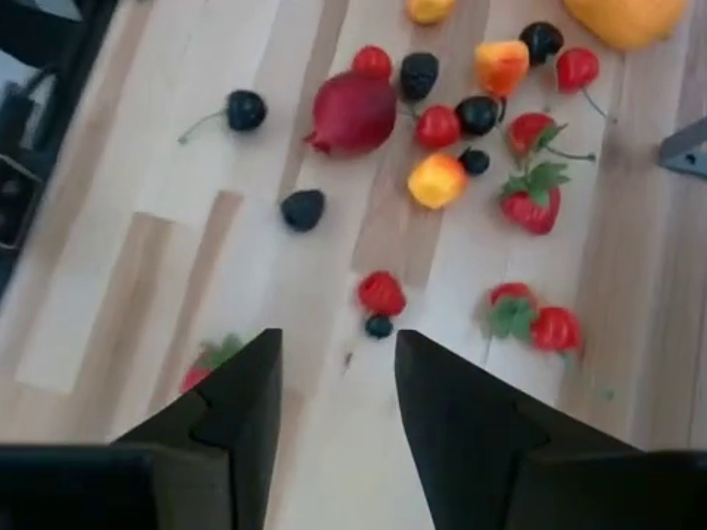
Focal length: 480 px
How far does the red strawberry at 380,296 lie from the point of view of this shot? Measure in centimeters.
Around 26.0cm.
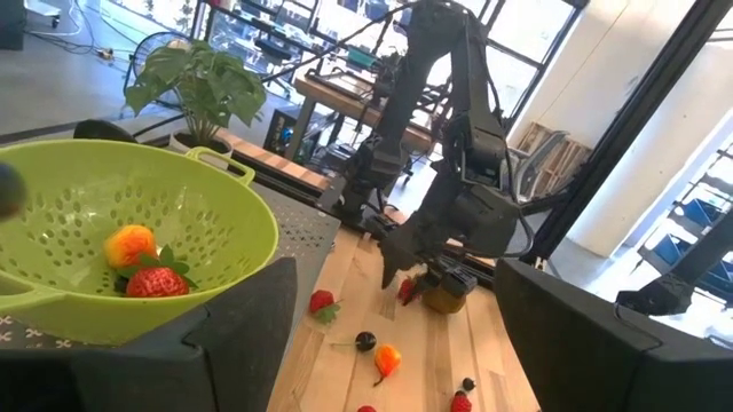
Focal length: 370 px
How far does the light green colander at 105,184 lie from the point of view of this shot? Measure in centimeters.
Around 24.3cm.
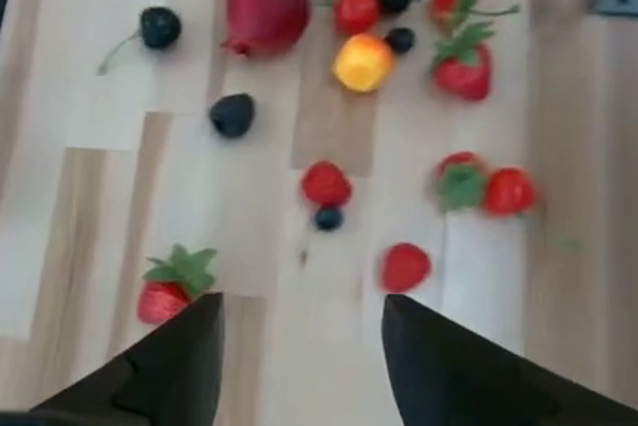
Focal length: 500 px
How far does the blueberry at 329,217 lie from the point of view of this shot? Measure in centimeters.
Around 26.5cm.
